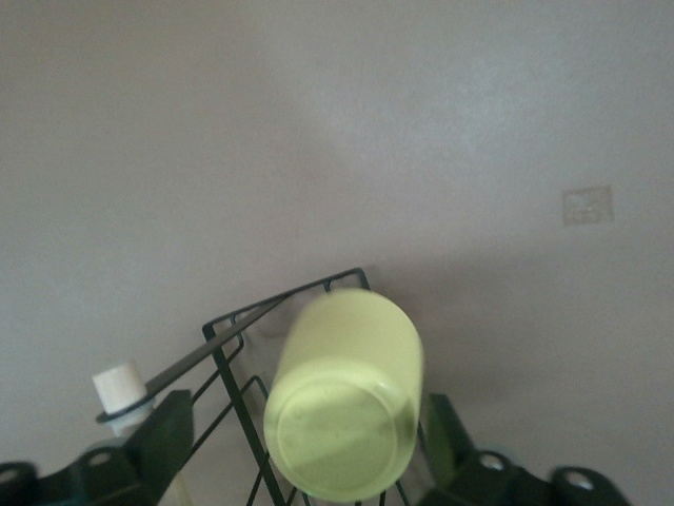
Question: Looking at the gripper, is the pale green cup off to its left or its right? Tell me briefly.
Answer: To grasp the pale green cup, the jaws have to slide right.

